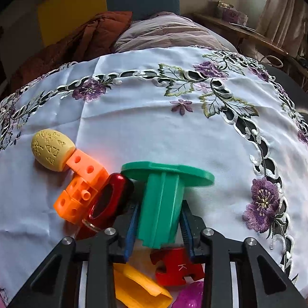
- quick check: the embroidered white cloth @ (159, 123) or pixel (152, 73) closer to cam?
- The embroidered white cloth @ (159, 123).
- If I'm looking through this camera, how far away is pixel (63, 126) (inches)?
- About 6.6 in.
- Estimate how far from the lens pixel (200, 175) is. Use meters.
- About 0.097 m.
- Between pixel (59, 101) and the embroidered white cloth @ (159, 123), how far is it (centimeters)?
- About 17.5 cm.
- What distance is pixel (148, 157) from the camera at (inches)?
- About 5.7 in.
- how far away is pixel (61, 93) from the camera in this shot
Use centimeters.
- About 20.4 cm.
